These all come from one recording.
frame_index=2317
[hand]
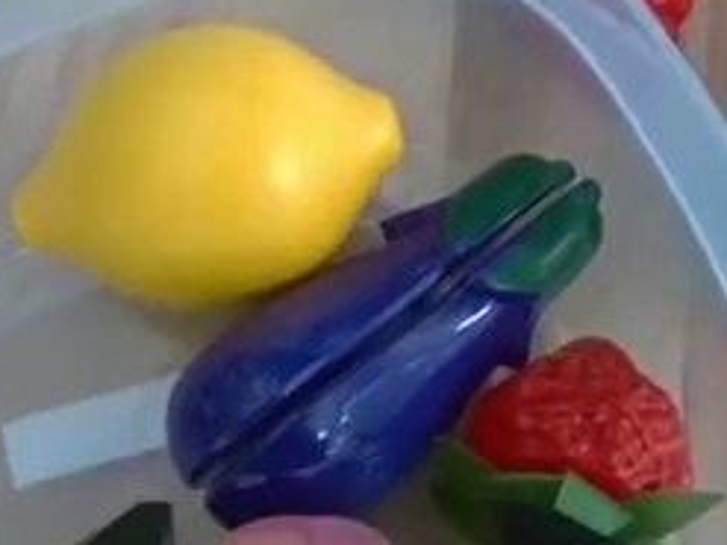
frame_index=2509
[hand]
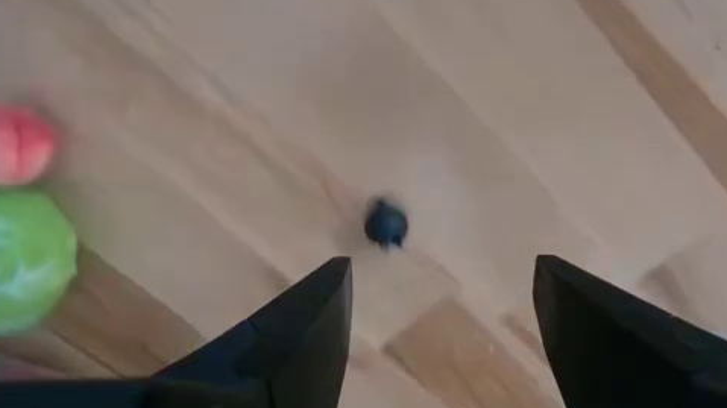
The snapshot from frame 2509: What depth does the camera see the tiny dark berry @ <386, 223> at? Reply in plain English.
16.6 centimeters from the camera.
